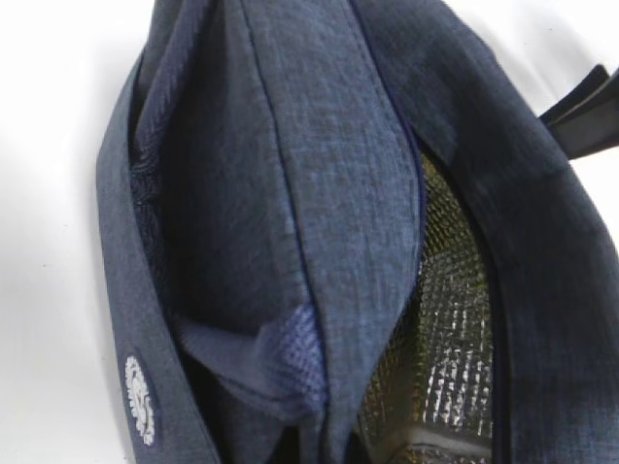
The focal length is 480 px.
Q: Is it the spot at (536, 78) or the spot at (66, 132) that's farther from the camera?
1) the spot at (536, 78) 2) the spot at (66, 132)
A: 1) the spot at (536, 78)
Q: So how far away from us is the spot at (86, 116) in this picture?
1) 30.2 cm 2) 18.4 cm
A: 1) 30.2 cm
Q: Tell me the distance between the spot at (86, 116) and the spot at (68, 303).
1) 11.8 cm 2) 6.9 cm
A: 1) 11.8 cm
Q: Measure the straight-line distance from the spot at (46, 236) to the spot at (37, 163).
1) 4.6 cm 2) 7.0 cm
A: 1) 4.6 cm
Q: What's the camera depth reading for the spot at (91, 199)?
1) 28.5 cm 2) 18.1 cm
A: 1) 28.5 cm
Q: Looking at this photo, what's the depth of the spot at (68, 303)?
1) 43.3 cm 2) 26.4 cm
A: 2) 26.4 cm
